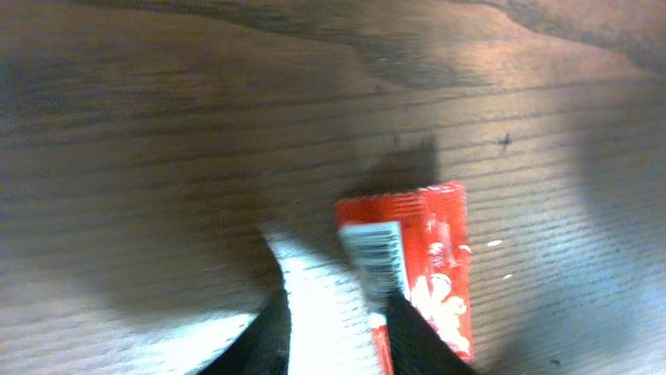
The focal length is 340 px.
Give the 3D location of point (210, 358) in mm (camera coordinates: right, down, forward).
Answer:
(-36, 50, 97)

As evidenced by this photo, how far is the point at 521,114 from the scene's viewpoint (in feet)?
0.337

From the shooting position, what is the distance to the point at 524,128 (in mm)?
105

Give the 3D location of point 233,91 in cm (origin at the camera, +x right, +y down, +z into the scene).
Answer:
(-2.3, -2.2, 7.6)

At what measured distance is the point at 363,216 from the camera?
8.8 centimetres

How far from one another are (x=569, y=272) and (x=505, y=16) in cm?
10.5

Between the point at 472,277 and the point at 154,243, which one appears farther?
the point at 472,277

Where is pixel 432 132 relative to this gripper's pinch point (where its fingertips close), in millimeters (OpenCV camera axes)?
(28, -49, 0)

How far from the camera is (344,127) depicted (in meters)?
0.087

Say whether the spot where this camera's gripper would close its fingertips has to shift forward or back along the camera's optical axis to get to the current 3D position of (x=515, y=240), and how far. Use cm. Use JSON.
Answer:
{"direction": "forward", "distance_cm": 2.5}

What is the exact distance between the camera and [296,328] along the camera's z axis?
10.3 cm

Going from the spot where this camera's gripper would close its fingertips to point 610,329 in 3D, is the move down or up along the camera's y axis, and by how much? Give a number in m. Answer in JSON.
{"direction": "down", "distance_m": 0.034}

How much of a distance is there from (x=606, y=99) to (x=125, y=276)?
0.154 meters

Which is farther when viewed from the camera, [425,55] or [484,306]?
[484,306]

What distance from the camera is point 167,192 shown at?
7.9 cm

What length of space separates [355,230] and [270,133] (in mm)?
33

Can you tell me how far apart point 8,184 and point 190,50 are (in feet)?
0.153

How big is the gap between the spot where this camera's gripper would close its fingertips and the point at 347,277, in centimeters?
1.1

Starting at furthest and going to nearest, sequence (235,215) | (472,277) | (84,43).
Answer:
(472,277) → (235,215) → (84,43)

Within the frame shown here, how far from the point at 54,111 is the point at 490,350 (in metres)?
0.160

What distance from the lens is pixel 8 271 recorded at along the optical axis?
74mm

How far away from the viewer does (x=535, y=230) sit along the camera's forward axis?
12.1 cm

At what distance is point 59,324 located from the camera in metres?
0.081

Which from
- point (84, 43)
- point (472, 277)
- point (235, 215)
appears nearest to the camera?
point (84, 43)

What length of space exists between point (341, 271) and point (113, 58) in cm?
7.7

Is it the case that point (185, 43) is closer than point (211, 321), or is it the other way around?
point (185, 43)

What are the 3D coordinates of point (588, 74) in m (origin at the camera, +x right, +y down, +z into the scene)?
(0.080, -0.036, 0.106)
